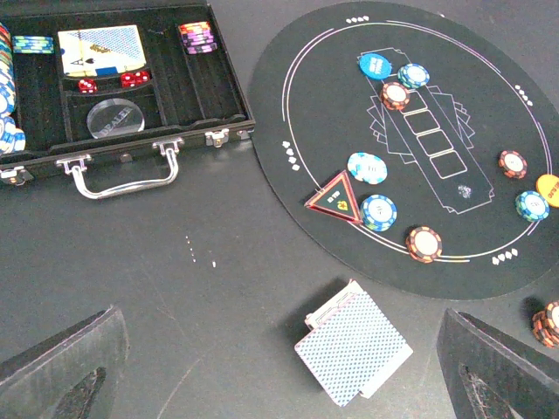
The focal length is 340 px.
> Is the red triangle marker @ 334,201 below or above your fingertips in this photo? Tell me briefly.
In the photo, the red triangle marker @ 334,201 is above the fingertips.
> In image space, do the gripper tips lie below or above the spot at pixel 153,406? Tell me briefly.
In the camera image, the gripper tips are above the spot at pixel 153,406.
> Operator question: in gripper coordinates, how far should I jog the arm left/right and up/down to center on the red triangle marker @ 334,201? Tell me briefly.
You'd move 5.8 cm right and 9.1 cm down.
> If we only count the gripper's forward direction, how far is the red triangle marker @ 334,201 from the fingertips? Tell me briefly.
Still 29.6 cm.
